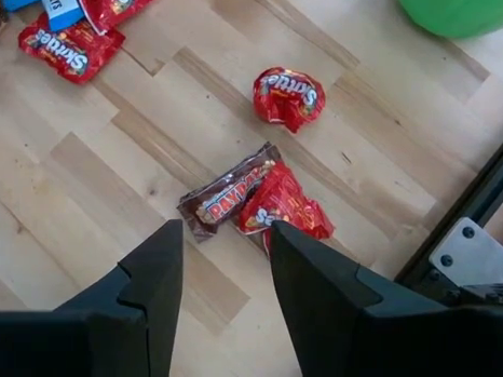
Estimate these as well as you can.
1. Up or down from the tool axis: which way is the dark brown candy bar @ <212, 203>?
down
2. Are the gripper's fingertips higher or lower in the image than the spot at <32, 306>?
higher
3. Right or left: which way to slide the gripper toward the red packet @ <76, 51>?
left
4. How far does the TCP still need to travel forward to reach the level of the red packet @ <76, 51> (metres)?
0.246
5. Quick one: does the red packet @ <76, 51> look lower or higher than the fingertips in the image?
higher
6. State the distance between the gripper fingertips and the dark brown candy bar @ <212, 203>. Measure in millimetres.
182
